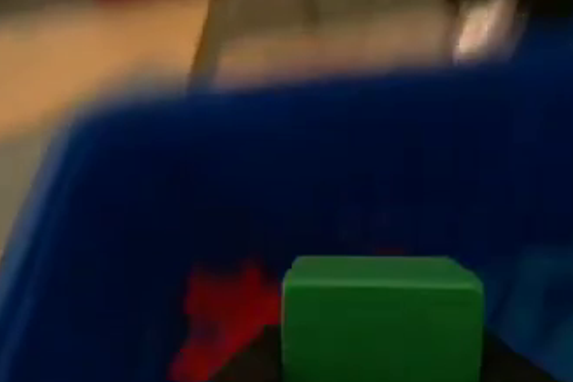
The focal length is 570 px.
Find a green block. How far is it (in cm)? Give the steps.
Position in the image: (383, 311)
Opposite edges: (283, 360), (479, 360)
Apparent size = 479 - 283 = 196 px
Physical size ~ 3.0 cm
Distance = focal length * physical size / apparent size = 570 * 3.0 / 196 = 8.7 cm
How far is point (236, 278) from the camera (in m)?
0.500
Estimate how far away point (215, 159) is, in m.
0.401
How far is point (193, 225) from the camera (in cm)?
45.8
